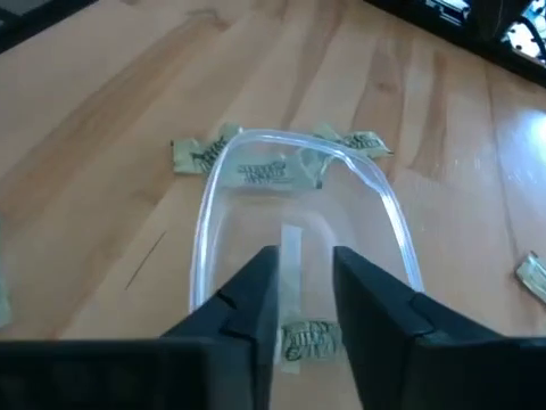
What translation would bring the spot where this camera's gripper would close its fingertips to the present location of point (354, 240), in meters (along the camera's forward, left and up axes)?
(0.119, -0.038, -0.004)

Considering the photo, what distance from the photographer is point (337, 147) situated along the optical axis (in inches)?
10.57

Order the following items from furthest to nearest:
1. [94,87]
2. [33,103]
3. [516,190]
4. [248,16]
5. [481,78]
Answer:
[481,78], [248,16], [516,190], [94,87], [33,103]

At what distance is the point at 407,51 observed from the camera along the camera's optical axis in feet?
1.37

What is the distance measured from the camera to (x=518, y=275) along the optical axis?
0.25 metres

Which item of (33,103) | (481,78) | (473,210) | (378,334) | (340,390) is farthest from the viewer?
(481,78)

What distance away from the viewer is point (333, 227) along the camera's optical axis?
23.1cm

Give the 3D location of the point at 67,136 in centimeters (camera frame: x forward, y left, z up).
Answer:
(21.6, 11.9, 4.0)

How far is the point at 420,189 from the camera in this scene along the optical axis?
279 mm

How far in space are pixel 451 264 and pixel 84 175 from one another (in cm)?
23.1

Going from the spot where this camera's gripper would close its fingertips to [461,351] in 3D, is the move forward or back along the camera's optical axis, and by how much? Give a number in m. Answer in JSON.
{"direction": "back", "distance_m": 0.060}

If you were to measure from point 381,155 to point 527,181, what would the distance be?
15.0 centimetres

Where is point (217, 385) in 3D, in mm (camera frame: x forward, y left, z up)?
(36, 5, -18)

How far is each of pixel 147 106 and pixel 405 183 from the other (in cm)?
19.3

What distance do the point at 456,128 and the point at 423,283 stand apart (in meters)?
0.19

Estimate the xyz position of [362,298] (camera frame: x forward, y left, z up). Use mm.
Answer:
(82, -20, -21)

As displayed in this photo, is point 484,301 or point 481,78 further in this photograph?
point 481,78

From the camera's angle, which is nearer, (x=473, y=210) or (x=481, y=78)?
(x=473, y=210)

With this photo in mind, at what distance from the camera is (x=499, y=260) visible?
258 millimetres

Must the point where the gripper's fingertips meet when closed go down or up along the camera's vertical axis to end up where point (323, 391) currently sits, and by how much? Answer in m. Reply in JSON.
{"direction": "down", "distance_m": 0.068}

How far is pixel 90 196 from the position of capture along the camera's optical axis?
197 millimetres

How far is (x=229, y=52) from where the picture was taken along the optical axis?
0.31m

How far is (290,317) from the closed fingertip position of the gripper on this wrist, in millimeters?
88

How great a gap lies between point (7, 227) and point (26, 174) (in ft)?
0.11

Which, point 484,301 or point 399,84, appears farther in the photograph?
point 399,84

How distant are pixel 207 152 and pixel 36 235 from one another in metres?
0.10

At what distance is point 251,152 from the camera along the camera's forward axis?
247 mm
